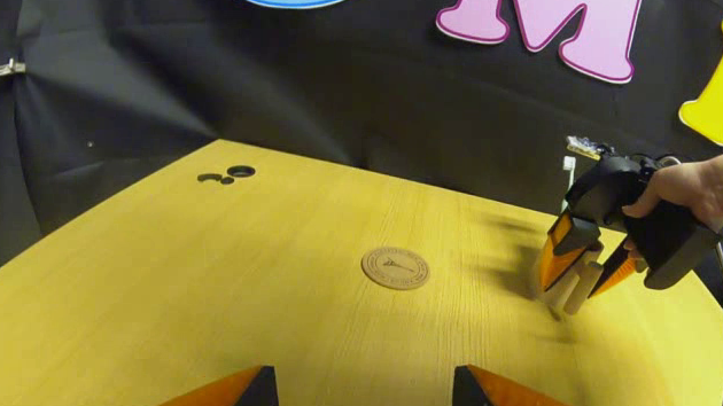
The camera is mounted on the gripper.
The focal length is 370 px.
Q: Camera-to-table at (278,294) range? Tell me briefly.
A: I'd say 0.386 m.
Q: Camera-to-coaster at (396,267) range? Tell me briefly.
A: I'd say 0.466 m.
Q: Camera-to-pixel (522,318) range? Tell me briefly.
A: I'd say 0.396 m.
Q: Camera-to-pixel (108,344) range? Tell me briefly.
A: I'd say 0.267 m.
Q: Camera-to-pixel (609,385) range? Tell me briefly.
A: I'd say 0.290 m.
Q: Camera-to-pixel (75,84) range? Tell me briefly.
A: I'd say 0.547 m.
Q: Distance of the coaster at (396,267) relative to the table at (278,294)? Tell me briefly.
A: That's roughly 0.160 m.
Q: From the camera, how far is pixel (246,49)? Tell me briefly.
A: That's 0.598 m.
